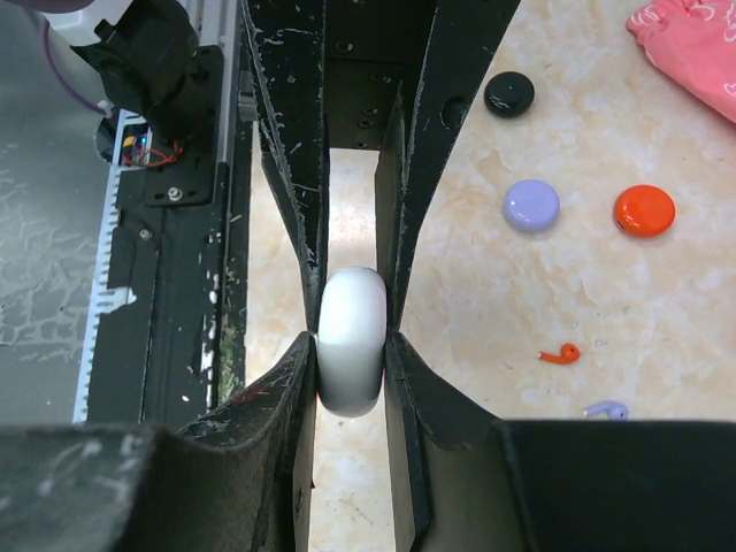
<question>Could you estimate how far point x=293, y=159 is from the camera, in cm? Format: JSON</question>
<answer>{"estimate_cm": 13.0}</answer>
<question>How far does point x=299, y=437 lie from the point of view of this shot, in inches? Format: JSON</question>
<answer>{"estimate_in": 3.5}</answer>
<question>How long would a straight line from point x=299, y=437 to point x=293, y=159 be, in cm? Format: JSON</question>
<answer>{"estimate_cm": 7.8}</answer>
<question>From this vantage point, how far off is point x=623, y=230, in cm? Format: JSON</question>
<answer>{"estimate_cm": 40.2}</answer>
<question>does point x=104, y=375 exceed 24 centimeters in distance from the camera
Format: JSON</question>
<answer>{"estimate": true}</answer>
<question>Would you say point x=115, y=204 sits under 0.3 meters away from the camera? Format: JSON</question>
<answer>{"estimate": false}</answer>
